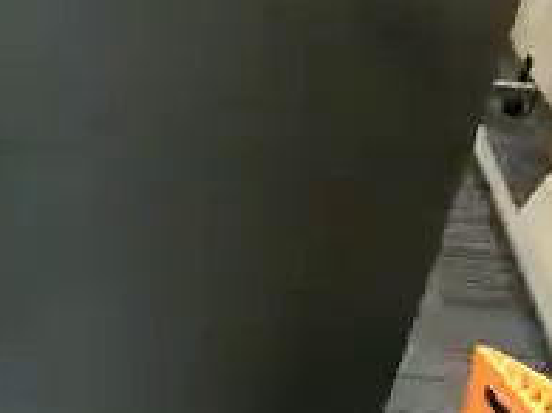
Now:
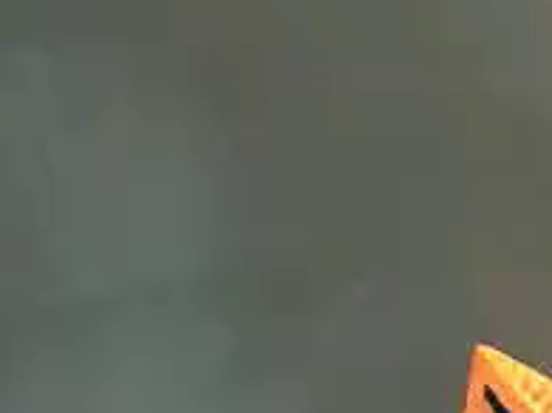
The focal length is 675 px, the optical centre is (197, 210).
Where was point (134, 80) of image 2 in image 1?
out of view
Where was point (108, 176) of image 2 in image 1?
out of view
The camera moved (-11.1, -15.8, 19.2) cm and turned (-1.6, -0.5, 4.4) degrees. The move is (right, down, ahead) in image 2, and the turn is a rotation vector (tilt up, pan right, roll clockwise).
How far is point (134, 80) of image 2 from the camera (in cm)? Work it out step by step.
In image 1: out of view, so can't triangulate
Depth ≈ 19.0 cm
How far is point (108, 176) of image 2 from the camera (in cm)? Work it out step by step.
In image 1: out of view, so can't triangulate
Depth ≈ 20.6 cm
